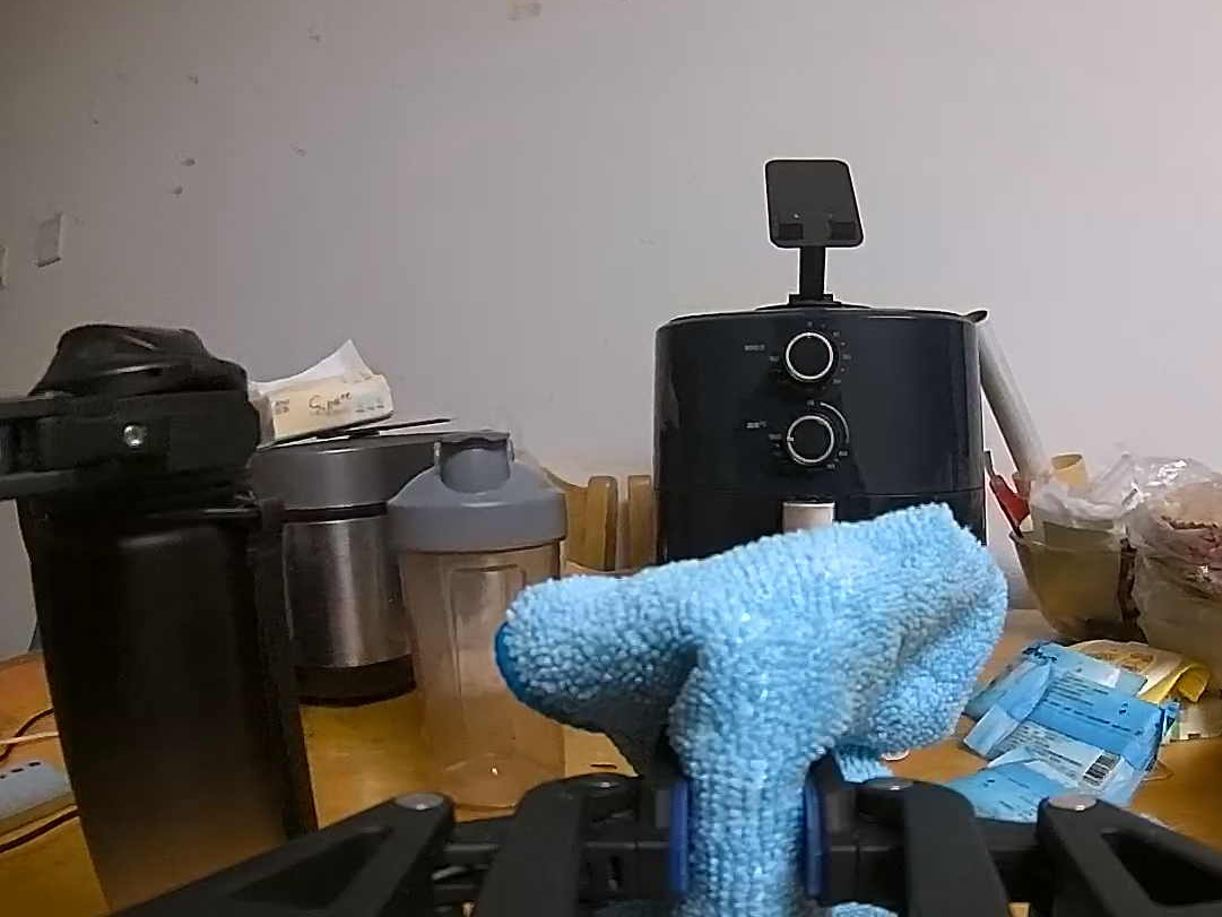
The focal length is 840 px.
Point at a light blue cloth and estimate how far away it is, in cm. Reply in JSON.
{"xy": [851, 637], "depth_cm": 11.5}
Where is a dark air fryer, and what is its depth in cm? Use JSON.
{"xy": [800, 412], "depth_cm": 55.9}
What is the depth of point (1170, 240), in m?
0.91
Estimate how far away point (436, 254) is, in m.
1.04
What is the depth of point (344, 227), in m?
1.05
